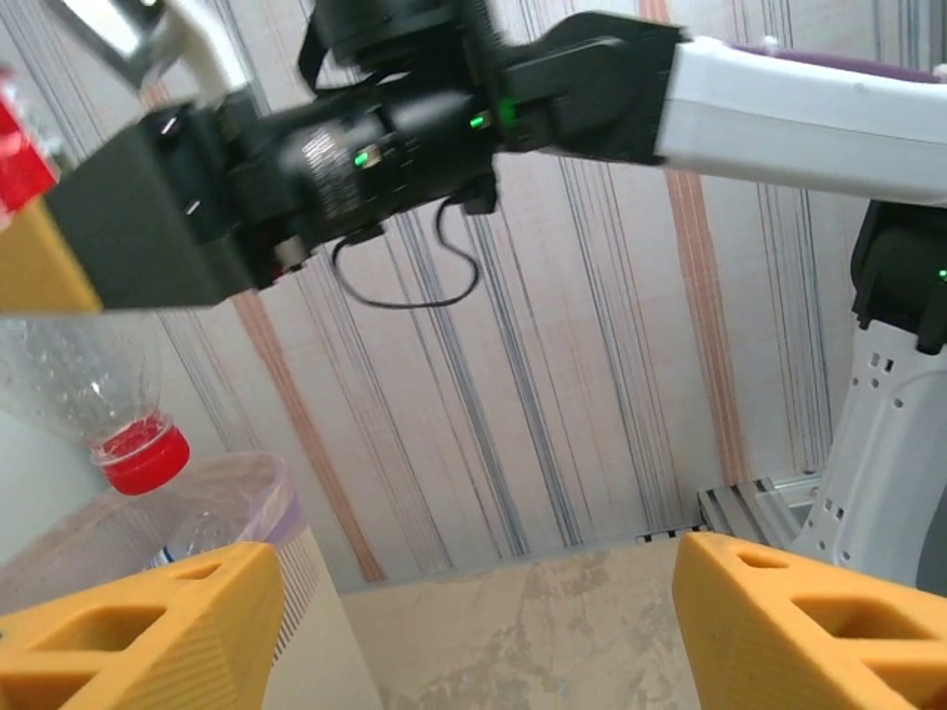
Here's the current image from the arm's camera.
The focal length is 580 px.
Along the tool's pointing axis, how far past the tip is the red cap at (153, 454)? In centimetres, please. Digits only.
11.9
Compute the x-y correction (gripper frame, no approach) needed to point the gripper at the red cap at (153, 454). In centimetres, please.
left 12.8 and down 6.7
